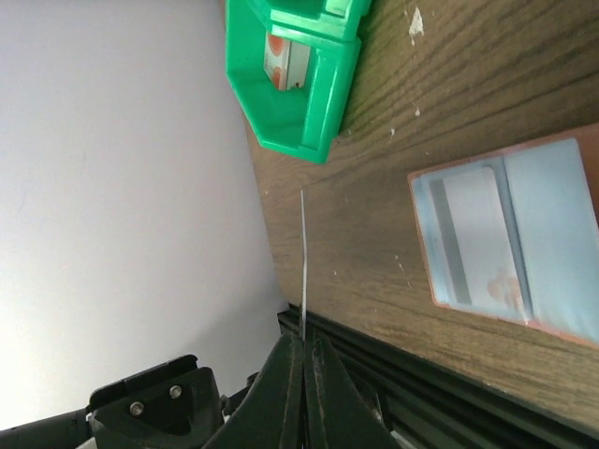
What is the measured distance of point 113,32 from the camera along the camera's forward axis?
2.328 ft

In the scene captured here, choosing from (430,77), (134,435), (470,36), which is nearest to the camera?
(134,435)

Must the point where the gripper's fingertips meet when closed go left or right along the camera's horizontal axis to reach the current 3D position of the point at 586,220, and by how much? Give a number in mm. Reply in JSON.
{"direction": "right", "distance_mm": 132}

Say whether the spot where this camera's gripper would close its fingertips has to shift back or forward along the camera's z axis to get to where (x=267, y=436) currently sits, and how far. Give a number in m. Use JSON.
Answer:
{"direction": "back", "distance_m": 0.042}

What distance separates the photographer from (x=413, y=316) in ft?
1.06

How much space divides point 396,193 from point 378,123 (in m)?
0.06

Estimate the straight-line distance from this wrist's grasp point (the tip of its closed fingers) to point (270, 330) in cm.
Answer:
71.0

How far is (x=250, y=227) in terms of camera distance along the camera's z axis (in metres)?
0.77

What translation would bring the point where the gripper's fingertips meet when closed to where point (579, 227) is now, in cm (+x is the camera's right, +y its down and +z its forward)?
(13.1, -3.3, 7.5)

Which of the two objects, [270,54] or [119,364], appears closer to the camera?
[270,54]

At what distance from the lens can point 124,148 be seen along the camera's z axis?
0.70m

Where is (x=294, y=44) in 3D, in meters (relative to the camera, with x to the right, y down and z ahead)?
(-0.003, -0.189, 0.380)

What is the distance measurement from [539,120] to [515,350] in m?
0.14

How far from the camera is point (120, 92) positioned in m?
0.71

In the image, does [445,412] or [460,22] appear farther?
[445,412]

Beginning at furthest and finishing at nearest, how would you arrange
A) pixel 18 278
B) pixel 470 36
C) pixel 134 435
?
pixel 18 278 > pixel 470 36 > pixel 134 435

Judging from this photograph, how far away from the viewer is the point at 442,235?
25.0 centimetres

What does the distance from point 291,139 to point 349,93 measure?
0.07 meters

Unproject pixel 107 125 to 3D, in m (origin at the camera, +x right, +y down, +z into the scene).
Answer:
(-0.365, -0.189, 0.693)

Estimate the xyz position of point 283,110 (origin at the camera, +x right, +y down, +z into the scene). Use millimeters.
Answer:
(-16, -124, 399)

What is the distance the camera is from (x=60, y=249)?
65.0cm

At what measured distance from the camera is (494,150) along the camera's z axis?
21.3 centimetres

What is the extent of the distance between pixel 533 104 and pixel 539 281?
93mm

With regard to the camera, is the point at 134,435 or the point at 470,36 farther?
the point at 470,36

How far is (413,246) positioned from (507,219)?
10.5 cm

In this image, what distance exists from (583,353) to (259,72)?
1.340 feet

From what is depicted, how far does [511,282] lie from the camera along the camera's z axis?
0.679 ft
